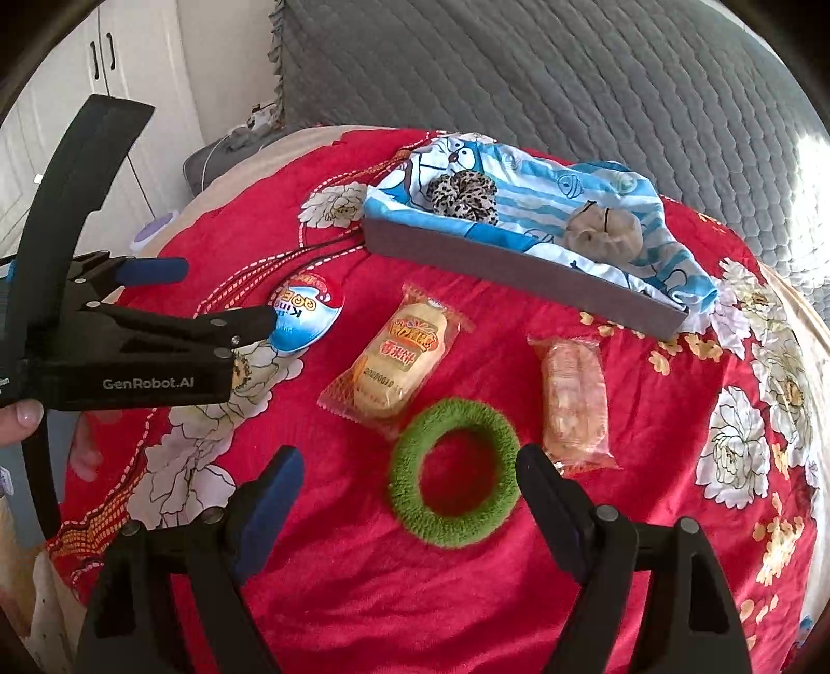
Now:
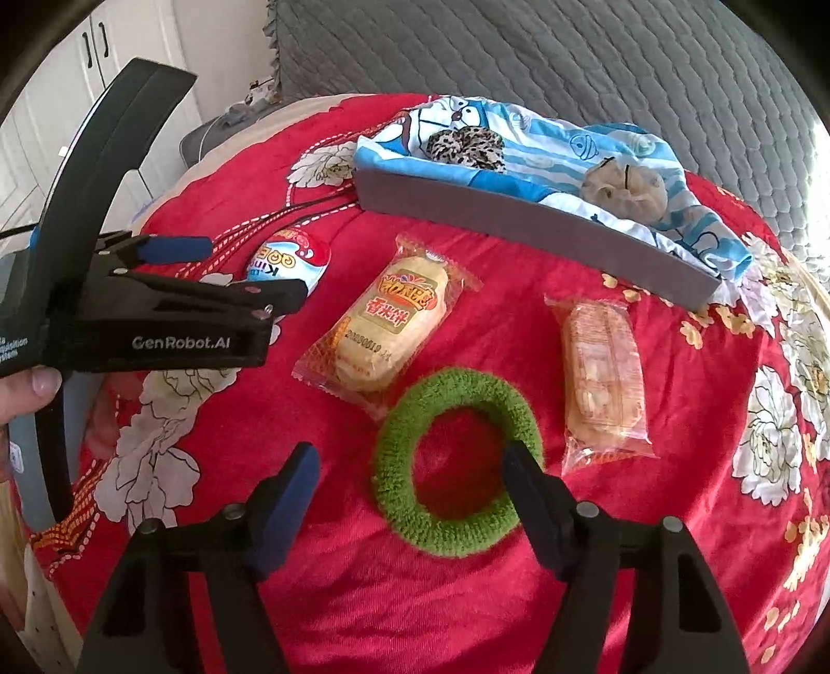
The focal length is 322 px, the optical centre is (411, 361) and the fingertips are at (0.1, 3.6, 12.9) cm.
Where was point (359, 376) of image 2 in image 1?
[375, 405]
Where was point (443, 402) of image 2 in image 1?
[443, 426]
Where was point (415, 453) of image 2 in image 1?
[421, 466]
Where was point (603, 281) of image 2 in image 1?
[580, 319]
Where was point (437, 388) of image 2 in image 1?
[437, 415]
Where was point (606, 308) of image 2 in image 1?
[579, 346]
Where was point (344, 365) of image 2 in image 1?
[363, 396]
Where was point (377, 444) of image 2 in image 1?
[391, 460]
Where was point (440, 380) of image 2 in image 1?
[440, 408]
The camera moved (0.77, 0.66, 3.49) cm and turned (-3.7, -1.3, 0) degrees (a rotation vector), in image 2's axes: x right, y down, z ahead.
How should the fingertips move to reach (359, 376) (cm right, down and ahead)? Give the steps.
Match in image 1: (375, 405)
Lens distortion: small
With the camera's turn undone = (375, 405) rotated by (3.7, 1.3, 0) degrees = (383, 384)
Parallax in x = 383 - 359 = 24 px
Pixels from centre = 383 - 411 = -28 px
Depth = (focal length · move right - pixels from centre · move ahead) / parallax = (322 · 0.77 - (-28) · 3.49) / 24 = (247.94 - (-97.72)) / 24 = 345.66 / 24 = 14.4 cm
Right of the camera = (x - centre x) · depth / focal length = (359 - 411) · 14.4 / 322 = -2.3 cm
Down from the camera = (y - centre y) · depth / focal length = (376 - 361) · 14.4 / 322 = 0.7 cm
Offset = (right, down, depth) - fingertips = (-2.3, 0.7, 14.4) - (0.1, 3.6, 12.9) = (-2.4, -2.9, 1.5) cm
If I closed now, would that point be between the fingertips? no
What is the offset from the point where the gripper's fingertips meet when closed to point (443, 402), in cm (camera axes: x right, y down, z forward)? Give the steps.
Match in image 1: (443, 426)
Lens distortion: small
With the camera's turn undone = (443, 426) rotated by (3.7, 1.3, 0) degrees = (450, 405)
Parallax in x = 450 - 443 = 7 px, too small to triangulate
Estimated depth ≈ 13.9 cm
Right of the camera = (x - centre x) · depth / focal length = (443 - 411) · 13.9 / 322 = 1.4 cm
Down from the camera = (y - centre y) · depth / focal length = (402 - 361) · 13.9 / 322 = 1.8 cm
Offset = (right, down, depth) - fingertips = (1.4, 1.8, 13.9) - (0.1, 3.6, 12.9) = (1.3, -1.8, 1.0) cm
If I closed now, would that point be between the fingertips? maybe
